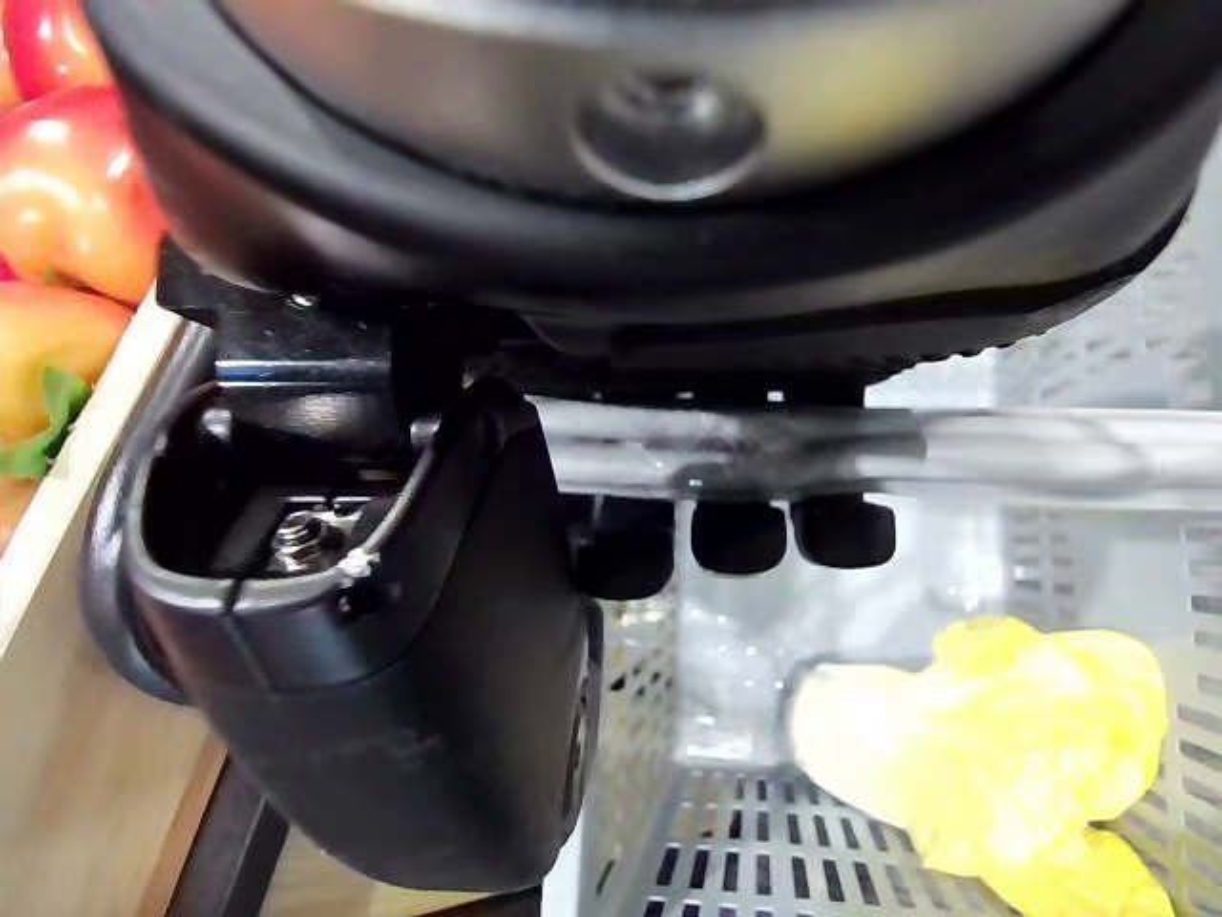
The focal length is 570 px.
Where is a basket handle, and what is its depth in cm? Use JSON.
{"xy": [993, 449], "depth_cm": 9.3}
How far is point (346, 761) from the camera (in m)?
0.061
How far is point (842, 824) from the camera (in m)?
0.267
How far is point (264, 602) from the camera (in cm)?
5.0
